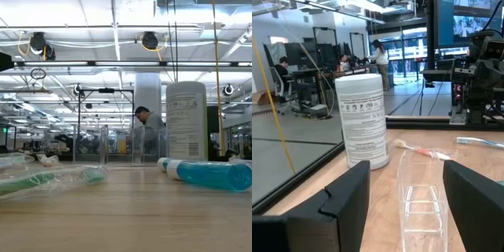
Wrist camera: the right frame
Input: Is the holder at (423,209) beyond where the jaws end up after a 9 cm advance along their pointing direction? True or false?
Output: True
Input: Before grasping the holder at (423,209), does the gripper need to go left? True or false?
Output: False
